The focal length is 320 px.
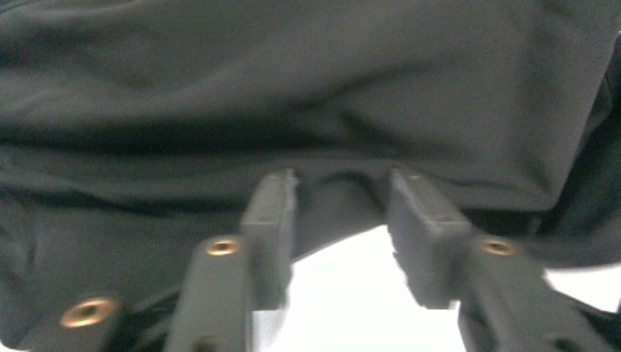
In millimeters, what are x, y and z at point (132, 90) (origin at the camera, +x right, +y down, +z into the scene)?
(-69, -33, 122)

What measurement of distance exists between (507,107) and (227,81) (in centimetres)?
11.3

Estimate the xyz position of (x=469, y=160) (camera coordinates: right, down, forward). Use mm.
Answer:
(63, -6, 126)

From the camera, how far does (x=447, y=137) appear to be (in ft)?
0.414

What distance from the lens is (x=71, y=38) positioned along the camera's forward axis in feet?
0.414

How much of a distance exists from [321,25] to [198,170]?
0.074 m

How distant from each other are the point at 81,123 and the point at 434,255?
0.420 ft

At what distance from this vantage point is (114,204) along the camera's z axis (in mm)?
115

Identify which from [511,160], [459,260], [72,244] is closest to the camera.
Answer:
[459,260]

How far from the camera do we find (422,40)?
0.408ft

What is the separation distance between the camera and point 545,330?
5.0cm

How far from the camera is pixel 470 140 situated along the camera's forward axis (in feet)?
0.420

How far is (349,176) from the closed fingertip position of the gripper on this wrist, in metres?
0.009

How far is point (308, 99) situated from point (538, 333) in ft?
0.306

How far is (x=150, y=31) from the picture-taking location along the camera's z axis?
123mm

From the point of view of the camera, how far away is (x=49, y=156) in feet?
0.380

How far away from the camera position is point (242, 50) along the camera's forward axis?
122 mm

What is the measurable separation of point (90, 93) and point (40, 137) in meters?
0.023

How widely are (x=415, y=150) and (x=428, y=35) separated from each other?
0.149 ft

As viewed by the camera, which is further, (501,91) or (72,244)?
(501,91)

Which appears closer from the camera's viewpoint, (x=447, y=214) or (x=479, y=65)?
(x=447, y=214)

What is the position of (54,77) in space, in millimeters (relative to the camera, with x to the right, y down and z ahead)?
(-99, -39, 122)

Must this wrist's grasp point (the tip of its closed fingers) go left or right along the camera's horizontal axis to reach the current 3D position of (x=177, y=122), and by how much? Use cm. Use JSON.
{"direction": "left", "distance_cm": 5.8}

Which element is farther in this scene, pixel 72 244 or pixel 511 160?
pixel 511 160

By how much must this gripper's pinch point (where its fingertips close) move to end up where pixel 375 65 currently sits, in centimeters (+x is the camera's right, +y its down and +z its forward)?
(1.4, -4.8, 0.4)

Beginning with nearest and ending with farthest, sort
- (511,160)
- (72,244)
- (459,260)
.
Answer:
(459,260), (72,244), (511,160)
